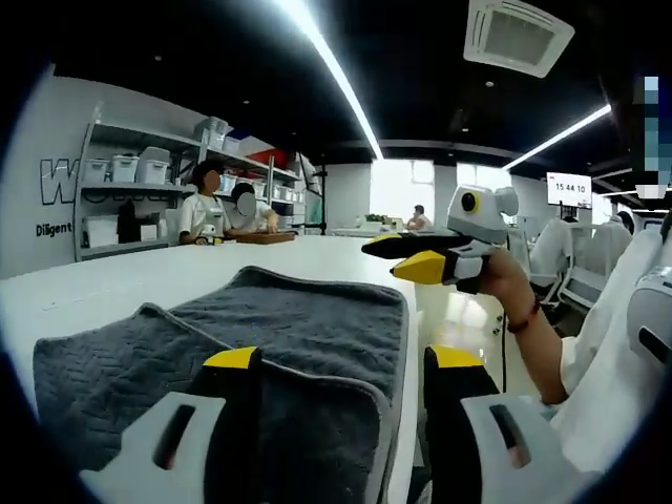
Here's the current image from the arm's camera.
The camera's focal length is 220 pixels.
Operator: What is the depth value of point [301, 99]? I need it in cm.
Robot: 274.5
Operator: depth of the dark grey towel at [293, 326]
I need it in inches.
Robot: 10.8
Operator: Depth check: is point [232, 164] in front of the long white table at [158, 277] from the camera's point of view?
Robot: No.
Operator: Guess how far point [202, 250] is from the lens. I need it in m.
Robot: 0.912
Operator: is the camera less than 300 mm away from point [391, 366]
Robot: Yes.
